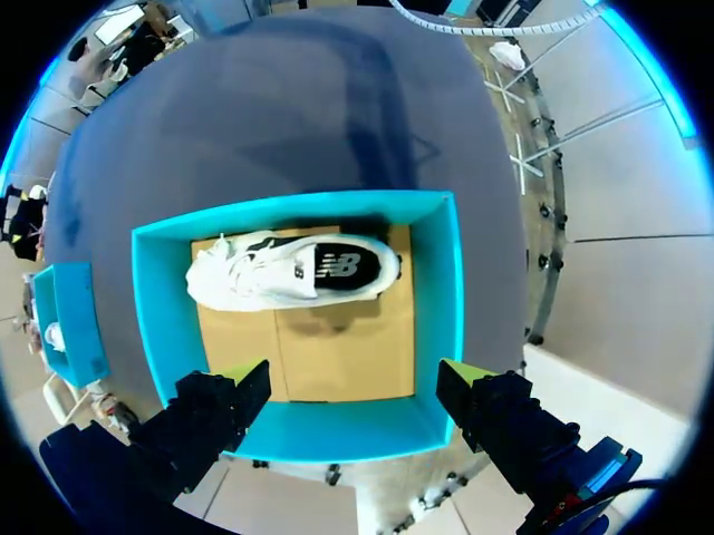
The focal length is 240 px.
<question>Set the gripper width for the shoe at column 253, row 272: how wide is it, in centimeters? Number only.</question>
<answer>7.3</answer>
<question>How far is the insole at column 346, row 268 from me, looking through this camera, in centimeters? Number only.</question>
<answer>29.6</answer>
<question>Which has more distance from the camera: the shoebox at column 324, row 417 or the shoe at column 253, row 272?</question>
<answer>shoebox</answer>
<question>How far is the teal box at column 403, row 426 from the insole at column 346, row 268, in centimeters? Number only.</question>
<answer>23.4</answer>
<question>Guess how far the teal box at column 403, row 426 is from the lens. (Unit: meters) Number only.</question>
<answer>0.274</answer>
